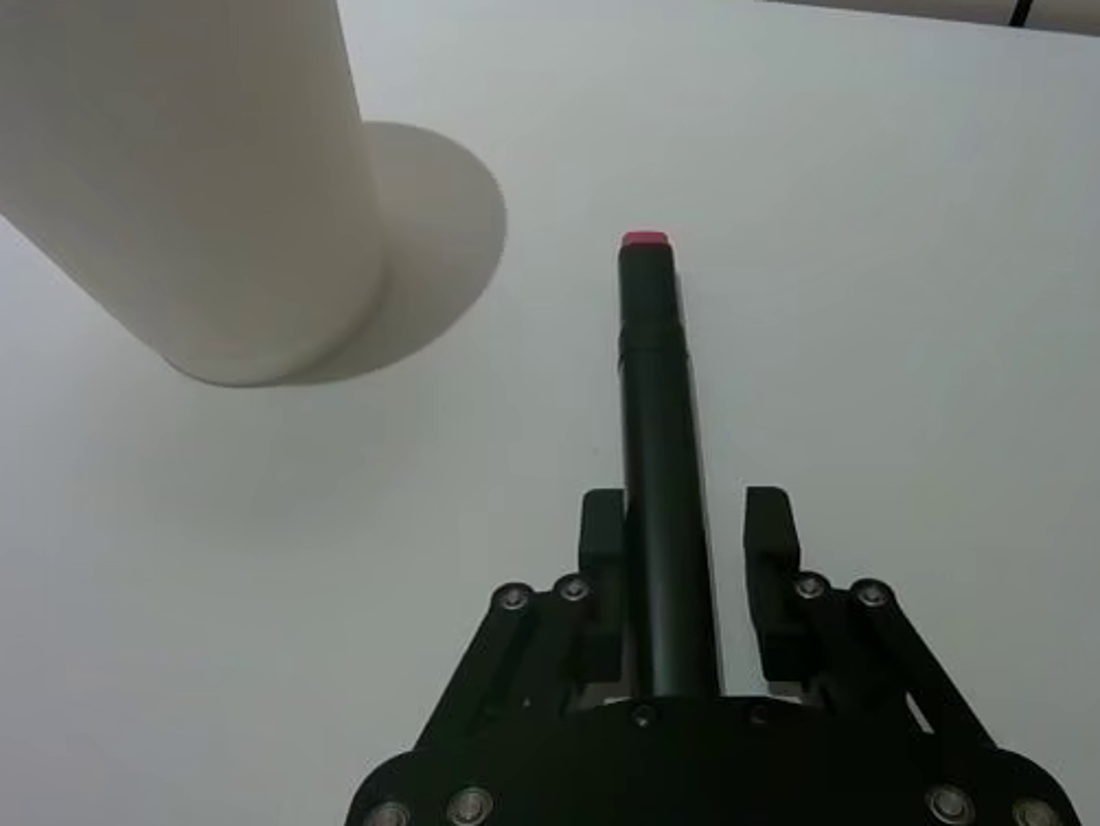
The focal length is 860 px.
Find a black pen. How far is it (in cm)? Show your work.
Position in the image: (658, 423)
Edge pixels: (626, 468), (700, 463)
Size in the image = sqrt((700 - 626)**2 + (468 - 463)**2) = 74 px
True size ~ 1.5 cm
Distance = focal length * true size / size in the image = 860 * 1.5 / 74 = 17.4 cm
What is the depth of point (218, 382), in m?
0.203
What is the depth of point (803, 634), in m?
0.147
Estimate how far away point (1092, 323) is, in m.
0.210
